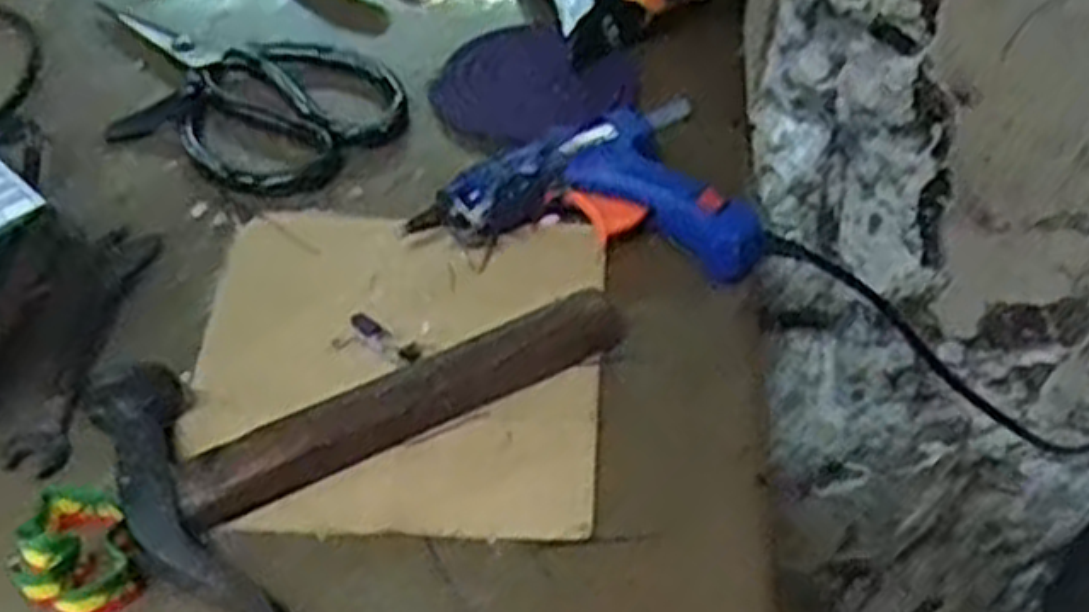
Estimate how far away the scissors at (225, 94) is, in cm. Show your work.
Edge pixels: (111, 21), (393, 72)
Physical span across the line of sight ≈ 13.3 cm
Span in pixels = √((393 − 111)² + (72 − 21)²) = 287 px
Focal length ≈ 1210 px
Depth = focal length × physical span ÷ span in pixels = 1210 × 13.3 ÷ 287 = 56.1 cm
